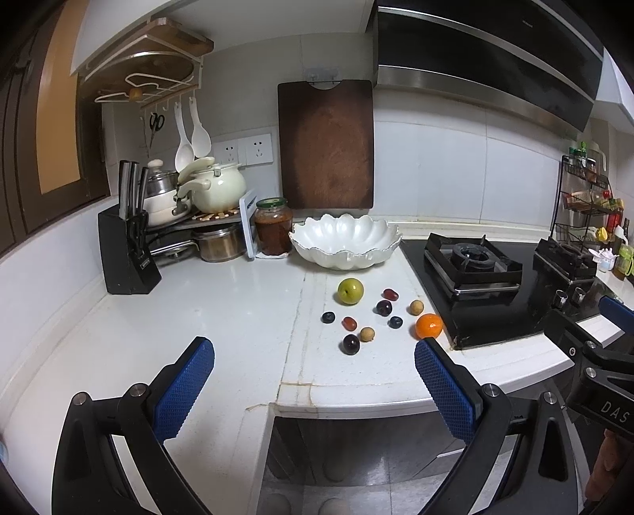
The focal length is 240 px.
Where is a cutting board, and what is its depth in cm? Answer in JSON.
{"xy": [327, 127], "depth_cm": 59.7}
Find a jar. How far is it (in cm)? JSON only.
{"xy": [274, 217], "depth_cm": 60.6}
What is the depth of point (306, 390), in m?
0.291
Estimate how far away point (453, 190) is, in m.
0.672
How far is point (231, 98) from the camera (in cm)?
58.1
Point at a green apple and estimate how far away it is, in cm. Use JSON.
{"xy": [351, 288], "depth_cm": 43.1}
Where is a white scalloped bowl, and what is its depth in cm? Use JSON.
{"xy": [346, 242], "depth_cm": 69.9}
